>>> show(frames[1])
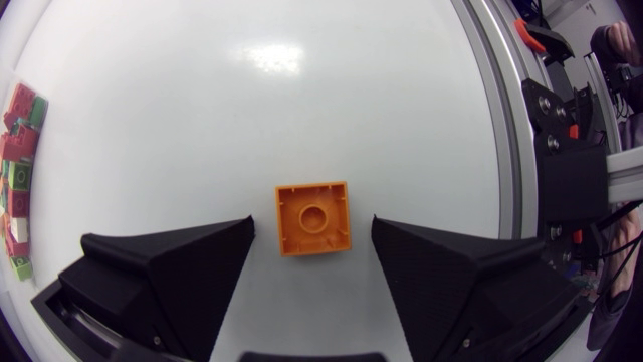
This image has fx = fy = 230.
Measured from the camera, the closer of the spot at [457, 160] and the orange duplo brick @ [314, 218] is the orange duplo brick @ [314, 218].
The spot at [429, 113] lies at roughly 13.4 cm from the camera.
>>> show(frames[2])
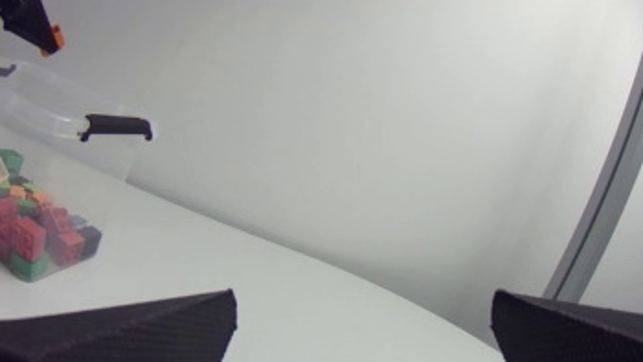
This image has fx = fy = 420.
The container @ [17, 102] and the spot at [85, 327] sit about 34.4 cm from each other.
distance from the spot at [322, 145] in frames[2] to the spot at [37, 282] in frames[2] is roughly 55.9 cm
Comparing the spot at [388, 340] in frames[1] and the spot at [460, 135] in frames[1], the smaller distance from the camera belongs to the spot at [388, 340] in frames[1].
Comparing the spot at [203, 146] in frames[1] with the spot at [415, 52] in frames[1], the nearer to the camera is the spot at [203, 146] in frames[1].
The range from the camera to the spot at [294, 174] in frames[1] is 12.2 cm.
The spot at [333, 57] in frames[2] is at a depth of 76.5 cm.
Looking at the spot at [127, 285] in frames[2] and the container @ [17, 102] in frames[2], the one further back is the spot at [127, 285] in frames[2].
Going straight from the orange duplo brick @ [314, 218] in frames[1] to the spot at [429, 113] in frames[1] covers 10.1 cm.
